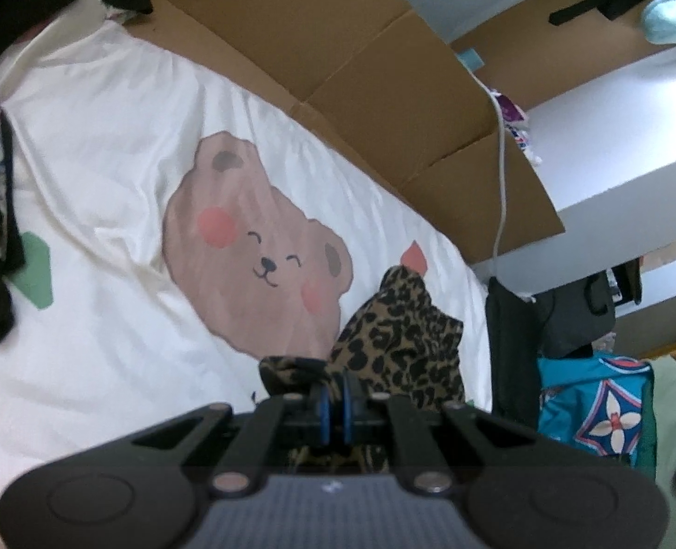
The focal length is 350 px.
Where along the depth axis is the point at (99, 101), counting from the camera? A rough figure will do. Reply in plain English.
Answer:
The scene depth at the point at (99, 101) is 211mm.
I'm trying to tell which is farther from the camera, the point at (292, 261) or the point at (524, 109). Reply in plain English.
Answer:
As for the point at (292, 261) and the point at (524, 109), the farther away is the point at (524, 109).
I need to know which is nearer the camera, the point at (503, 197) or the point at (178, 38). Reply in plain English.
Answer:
Between the point at (503, 197) and the point at (178, 38), the one more in the foreground is the point at (178, 38).
